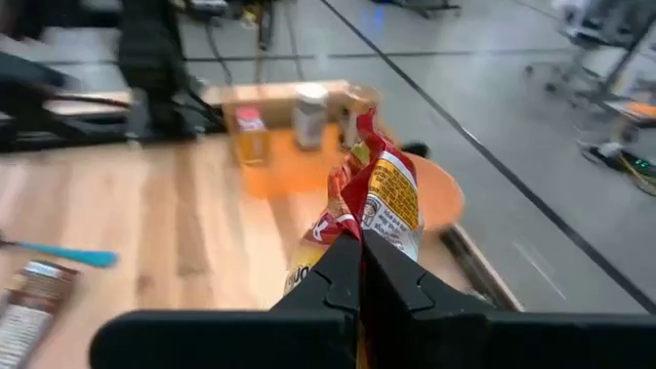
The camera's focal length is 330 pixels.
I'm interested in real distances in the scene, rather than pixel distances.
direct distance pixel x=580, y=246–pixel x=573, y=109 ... 1.69 m
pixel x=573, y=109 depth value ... 2.80 m
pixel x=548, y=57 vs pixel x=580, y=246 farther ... pixel x=548, y=57
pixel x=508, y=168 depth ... 2.08 m
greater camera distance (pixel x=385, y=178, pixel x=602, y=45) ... pixel x=602, y=45
